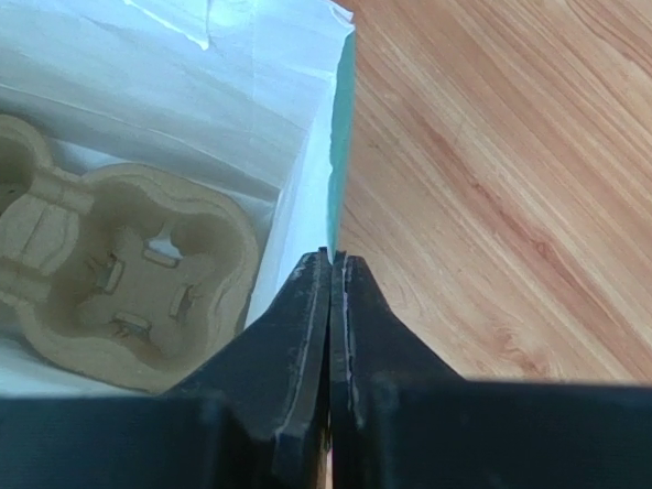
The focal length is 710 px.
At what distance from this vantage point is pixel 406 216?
0.416m

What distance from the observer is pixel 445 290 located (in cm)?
42.3

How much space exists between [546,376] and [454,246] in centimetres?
9.8

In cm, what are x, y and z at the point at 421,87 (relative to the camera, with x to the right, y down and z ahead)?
(5.6, -9.2, 41.0)

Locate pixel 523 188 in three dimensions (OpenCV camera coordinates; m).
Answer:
(0.118, -0.034, 0.422)

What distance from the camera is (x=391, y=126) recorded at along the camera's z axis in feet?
1.347

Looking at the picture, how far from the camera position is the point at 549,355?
43.3 centimetres

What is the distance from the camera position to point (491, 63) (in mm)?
413

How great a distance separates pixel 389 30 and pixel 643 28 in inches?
6.19

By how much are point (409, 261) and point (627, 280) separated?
136 millimetres

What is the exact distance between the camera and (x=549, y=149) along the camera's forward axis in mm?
421

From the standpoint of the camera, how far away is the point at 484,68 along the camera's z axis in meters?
0.413

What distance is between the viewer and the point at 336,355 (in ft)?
0.311

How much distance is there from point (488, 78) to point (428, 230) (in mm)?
97

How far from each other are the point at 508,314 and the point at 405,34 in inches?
6.95

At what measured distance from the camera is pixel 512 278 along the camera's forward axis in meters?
0.426

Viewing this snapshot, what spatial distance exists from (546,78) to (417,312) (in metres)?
0.159

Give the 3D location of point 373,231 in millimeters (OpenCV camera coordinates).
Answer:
(28, -8, 415)
